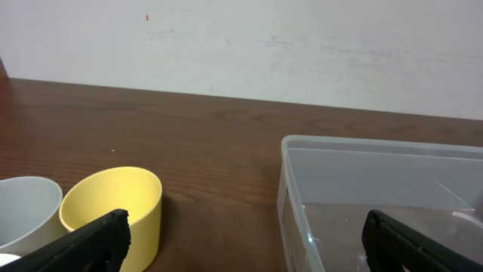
The yellow cup at x=124, y=188 sits, compared with the container at x=348, y=177, to the left in the photo.
Looking at the pale grey cup at x=31, y=193, you'd find the gripper off to the right in this shot.
